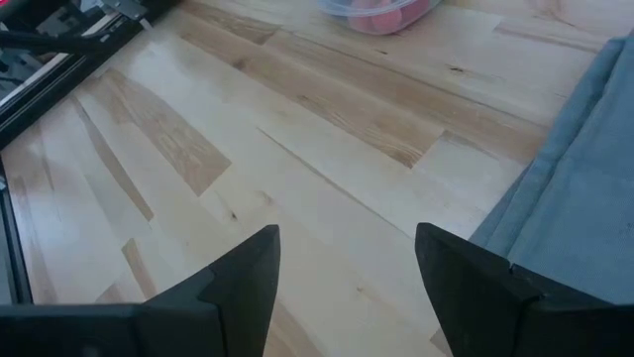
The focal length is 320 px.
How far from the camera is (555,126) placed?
0.216 meters

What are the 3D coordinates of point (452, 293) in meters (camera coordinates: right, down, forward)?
(0.034, 0.029, 0.082)

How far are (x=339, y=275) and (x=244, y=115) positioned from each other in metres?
0.206

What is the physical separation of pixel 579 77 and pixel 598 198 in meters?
0.108

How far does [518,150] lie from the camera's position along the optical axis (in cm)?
22.7

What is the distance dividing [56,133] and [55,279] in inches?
10.24

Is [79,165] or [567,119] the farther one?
[79,165]

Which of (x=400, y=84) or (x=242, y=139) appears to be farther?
(x=242, y=139)

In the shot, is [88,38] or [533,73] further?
[88,38]

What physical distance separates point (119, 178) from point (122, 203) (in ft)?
0.138

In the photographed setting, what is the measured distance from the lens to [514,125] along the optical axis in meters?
0.237

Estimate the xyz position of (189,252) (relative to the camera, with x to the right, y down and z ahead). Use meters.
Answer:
(-0.112, 0.062, 0.281)

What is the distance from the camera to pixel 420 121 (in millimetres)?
267

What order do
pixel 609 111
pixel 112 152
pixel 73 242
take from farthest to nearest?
pixel 112 152 > pixel 73 242 > pixel 609 111

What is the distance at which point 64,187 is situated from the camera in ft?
1.303

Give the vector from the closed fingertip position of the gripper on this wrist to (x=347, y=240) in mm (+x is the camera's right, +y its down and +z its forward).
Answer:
(11, 25, 128)

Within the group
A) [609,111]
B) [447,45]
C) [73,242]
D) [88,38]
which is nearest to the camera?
[609,111]

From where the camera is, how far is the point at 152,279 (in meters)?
0.280

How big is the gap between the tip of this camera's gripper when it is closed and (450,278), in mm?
36

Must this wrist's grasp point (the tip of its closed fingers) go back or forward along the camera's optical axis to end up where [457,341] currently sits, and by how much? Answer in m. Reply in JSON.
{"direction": "back", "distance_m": 0.028}

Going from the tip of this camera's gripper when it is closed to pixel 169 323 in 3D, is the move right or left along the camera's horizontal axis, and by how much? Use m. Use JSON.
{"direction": "left", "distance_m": 0.030}

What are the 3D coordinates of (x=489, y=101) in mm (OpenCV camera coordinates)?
(136, -63, 254)

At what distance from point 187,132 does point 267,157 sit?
123 millimetres

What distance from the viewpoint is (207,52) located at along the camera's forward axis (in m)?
0.443

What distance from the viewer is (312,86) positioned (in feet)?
1.093

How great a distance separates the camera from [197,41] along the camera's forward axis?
18.47 inches

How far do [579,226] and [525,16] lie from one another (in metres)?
0.204
